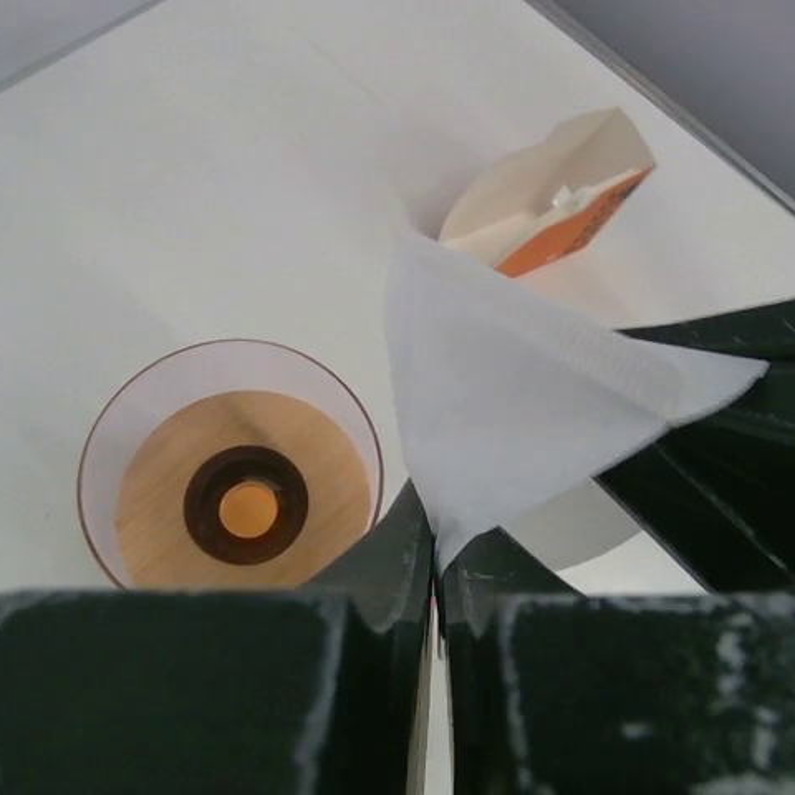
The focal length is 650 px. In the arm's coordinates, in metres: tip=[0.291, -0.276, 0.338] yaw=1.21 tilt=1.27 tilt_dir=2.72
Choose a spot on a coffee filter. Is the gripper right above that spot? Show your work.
Coffee filter: at (524, 381)
Spot straight below the gripper: (438, 479)
Offset right in the image ≈ 0.014 m
Offset up in the image ≈ 0.015 m
Image right, in the arm's axes = (cos(yaw), sin(yaw)) = (cos(1.21), sin(1.21)) = (0.353, 0.936)
Image up, in the arm's axes = (-sin(yaw), cos(yaw)) = (-0.936, 0.353)
Move = offset right × image right + offset up × image up = 0.014 × (0.353, 0.936) + 0.015 × (-0.936, 0.353) = (-0.009, 0.018) m
Target = tip + move = (0.291, -0.276) + (-0.009, 0.018) = (0.282, -0.258) m
Length of the move = √((-0.009)² + 0.018²) = 0.02012 m
Lined up (within 0.02 m)? 0.02012 ≥ 0.02, so no
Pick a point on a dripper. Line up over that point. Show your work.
Dripper: at (234, 469)
Spot straight below the gripper: (438, 479)
Offset right in the image ≈ -0.069 m
Offset up in the image ≈ 0.050 m
Image right, in the arm's axes = (cos(yaw), sin(yaw)) = (cos(1.21), sin(1.21)) = (0.353, 0.936)
Image up, in the arm's axes = (-sin(yaw), cos(yaw)) = (-0.936, 0.353)
Move = offset right × image right + offset up × image up = -0.069 × (0.353, 0.936) + 0.050 × (-0.936, 0.353) = (-0.071, -0.047) m
Target = tip + move = (0.291, -0.276) + (-0.071, -0.047) = (0.220, -0.323) m
Length of the move = √((-0.071)² + (-0.047)²) = 0.085 m
Already lined up (within 0.02 m)? 0.085 ≥ 0.02, so no
